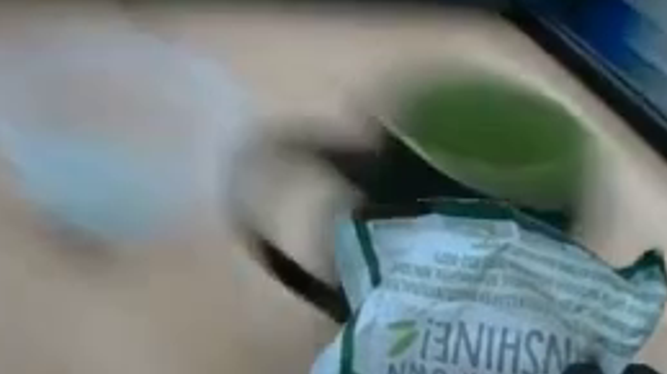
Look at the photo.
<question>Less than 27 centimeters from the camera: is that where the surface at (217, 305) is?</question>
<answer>no</answer>
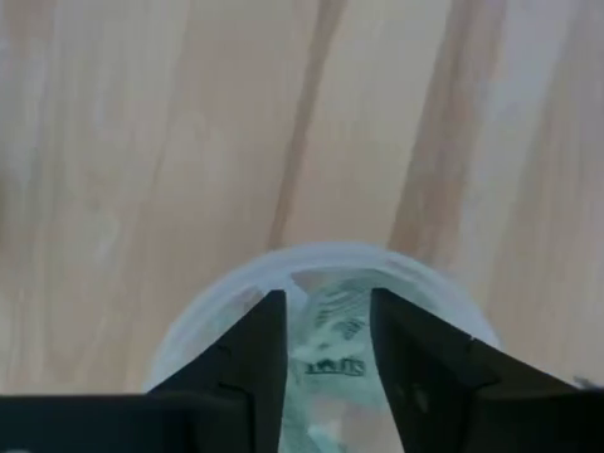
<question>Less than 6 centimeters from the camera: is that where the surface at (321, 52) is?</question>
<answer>no</answer>
